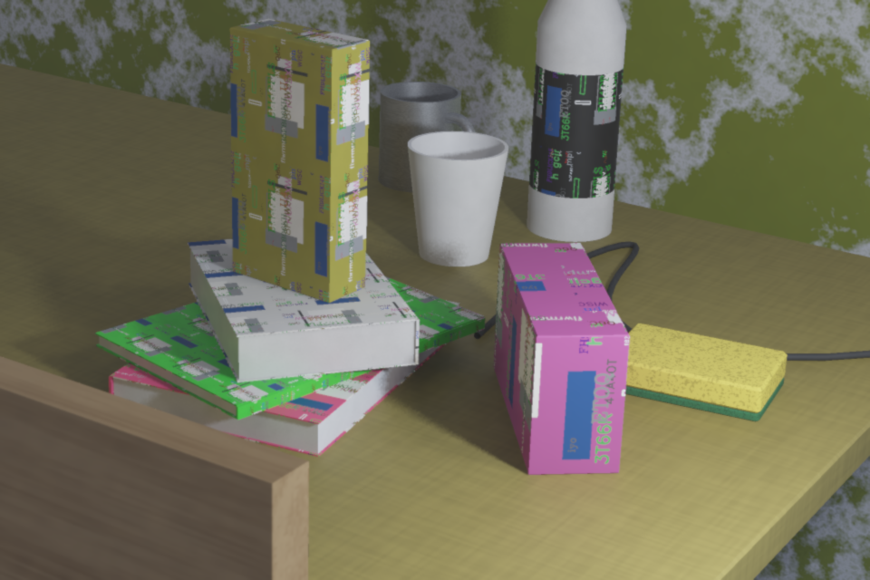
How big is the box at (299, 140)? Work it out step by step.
Physical size ≈ 18.4 cm
Edges: (299, 25), (299, 293)
Size in pixels = 293 − 25 = 268 px
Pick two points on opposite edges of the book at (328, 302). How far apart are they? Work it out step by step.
Physical size ≈ 14.7 cm
Edges: (203, 313), (400, 297)
Size in pixels = √((400 − 203)² + (313 − 297)²) = 198 px
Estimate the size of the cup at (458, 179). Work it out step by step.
Physical size ≈ 12.0 cm
Edges: (458, 131), (458, 265)
Size in pixels = 265 − 131 = 134 px
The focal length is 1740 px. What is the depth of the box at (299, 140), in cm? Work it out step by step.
Depth = focal length × physical size / size in pixels = 1740 × 18.4 / 268 = 119.5 cm
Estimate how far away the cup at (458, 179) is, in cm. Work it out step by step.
Depth = focal length × physical size / size in pixels = 1740 × 12.0 / 134 = 155.8 cm
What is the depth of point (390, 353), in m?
1.18
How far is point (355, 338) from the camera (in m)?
1.17
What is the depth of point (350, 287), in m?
1.21
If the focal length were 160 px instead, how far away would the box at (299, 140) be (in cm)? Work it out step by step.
Depth = focal length × physical size / size in pixels = 160 × 18.4 / 268 = 11.0 cm
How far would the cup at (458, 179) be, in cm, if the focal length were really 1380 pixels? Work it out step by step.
Depth = focal length × physical size / size in pixels = 1380 × 12.0 / 134 = 123.6 cm
